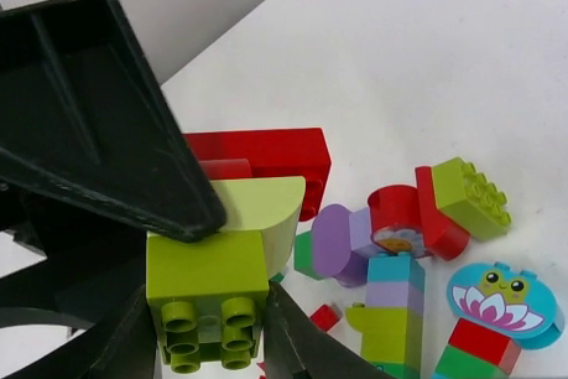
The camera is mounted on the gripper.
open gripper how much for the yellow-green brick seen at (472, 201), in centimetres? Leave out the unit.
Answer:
3.2
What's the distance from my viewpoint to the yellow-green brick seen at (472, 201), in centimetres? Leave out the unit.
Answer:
30.1
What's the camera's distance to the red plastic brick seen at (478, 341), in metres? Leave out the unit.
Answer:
0.297
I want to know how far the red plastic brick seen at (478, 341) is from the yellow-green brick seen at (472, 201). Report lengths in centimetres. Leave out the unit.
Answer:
8.6
